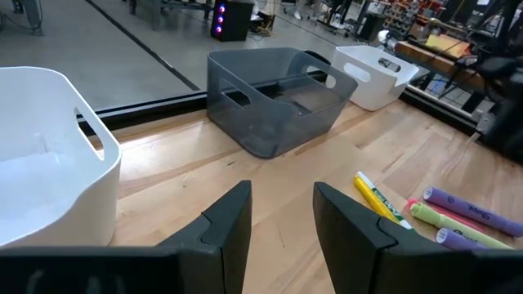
### Which side of the frame, right or left, is free of the pink marker near (409, 203)?
left

### If the pink marker near (409, 203) were dragged vertically to the bottom of the photo, would the bottom-left quarter contain it?
no

### Which border of the image, left or right, is farther from the lavender marker near (436, 196)?
left

